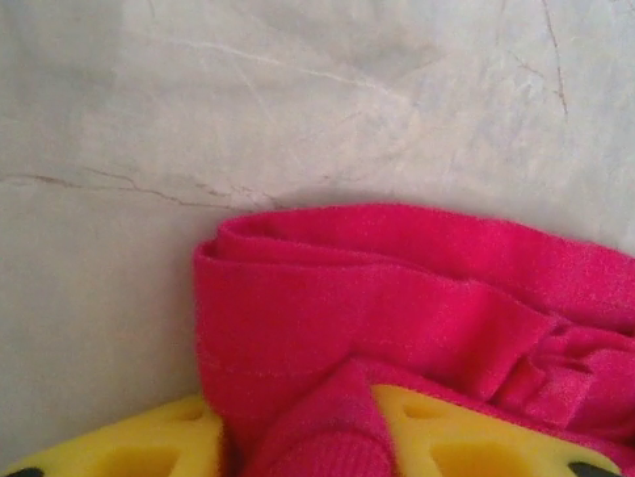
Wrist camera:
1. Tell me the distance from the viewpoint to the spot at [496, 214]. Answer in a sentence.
The distance from the camera to the spot at [496, 214] is 112 millimeters.
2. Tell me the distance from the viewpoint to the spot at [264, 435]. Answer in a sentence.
The distance from the camera to the spot at [264, 435] is 74 millimeters.
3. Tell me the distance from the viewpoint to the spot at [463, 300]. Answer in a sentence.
The distance from the camera to the spot at [463, 300] is 99 millimeters.
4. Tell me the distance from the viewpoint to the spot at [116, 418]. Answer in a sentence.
The distance from the camera to the spot at [116, 418] is 82 millimeters.
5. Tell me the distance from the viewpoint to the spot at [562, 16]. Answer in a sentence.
The distance from the camera to the spot at [562, 16] is 102 millimeters.
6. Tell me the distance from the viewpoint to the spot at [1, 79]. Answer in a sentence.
The distance from the camera to the spot at [1, 79] is 59 millimeters.
